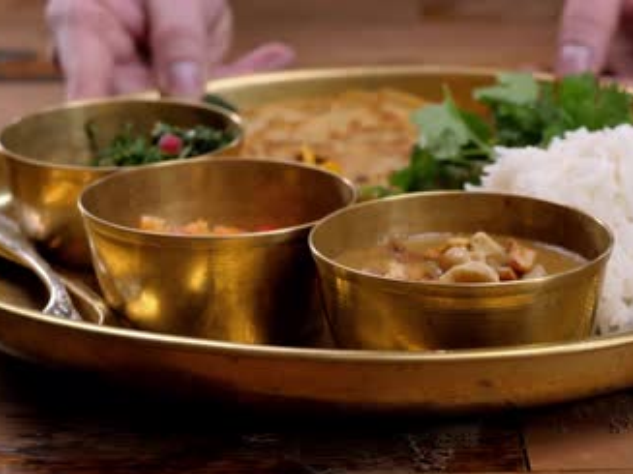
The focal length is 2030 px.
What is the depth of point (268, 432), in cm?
63.1
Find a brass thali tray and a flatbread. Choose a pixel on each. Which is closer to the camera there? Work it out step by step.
Brass thali tray: at (382, 378), depth ≈ 60.7 cm
Flatbread: at (337, 132), depth ≈ 87.1 cm
Compare the depths: 60.7 < 87.1
Answer: brass thali tray
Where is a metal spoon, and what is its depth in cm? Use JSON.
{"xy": [26, 256], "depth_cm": 74.0}
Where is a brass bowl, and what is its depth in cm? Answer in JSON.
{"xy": [450, 300], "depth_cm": 61.7}
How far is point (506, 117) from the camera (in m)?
0.809
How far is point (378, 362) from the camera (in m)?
0.603
